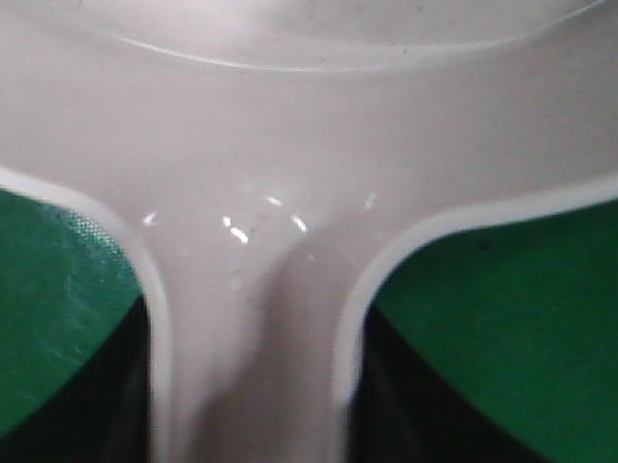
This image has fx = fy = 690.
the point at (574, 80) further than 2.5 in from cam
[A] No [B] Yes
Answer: B
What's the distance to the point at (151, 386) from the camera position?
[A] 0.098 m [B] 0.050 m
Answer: A
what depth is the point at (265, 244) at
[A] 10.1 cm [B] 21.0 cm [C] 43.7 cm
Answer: A
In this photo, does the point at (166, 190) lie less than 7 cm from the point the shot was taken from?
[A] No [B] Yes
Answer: A
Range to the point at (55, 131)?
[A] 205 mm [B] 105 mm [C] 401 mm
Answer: B
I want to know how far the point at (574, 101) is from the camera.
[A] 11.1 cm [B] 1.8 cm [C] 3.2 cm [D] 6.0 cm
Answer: A
